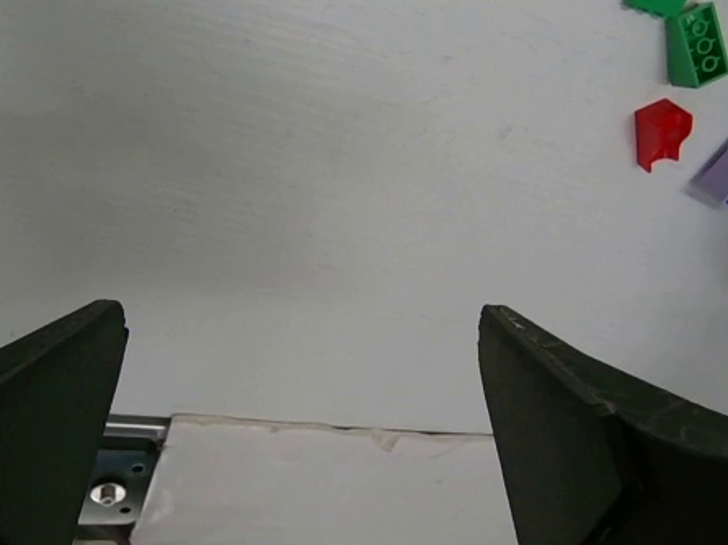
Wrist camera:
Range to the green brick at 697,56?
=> 27.2 cm
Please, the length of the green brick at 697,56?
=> 3.3 cm
